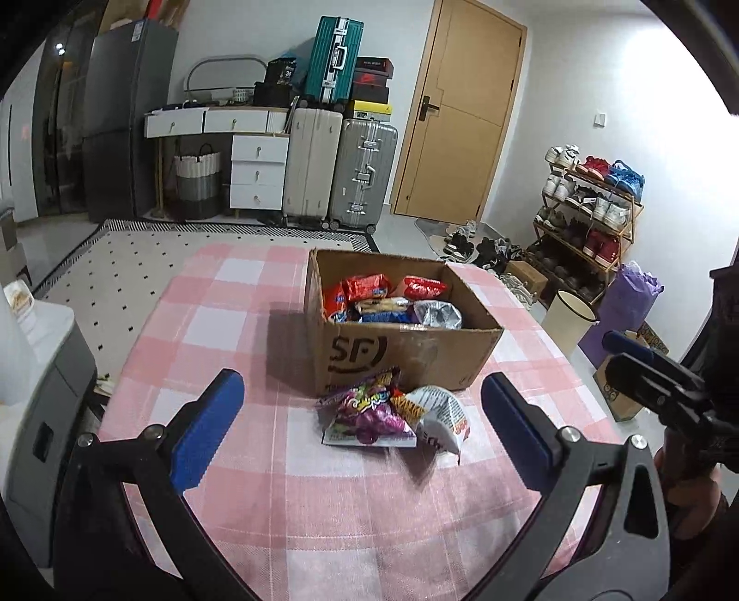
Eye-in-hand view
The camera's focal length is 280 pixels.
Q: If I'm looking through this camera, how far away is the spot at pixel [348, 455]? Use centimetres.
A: 30.3 centimetres
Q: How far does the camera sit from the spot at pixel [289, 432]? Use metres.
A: 0.309 metres
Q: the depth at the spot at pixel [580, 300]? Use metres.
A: 1.455 metres
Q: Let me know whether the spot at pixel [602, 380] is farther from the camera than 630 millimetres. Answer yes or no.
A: Yes
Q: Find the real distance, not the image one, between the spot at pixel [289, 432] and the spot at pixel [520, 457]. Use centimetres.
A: 29.4 centimetres
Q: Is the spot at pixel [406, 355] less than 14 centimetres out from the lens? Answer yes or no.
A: No
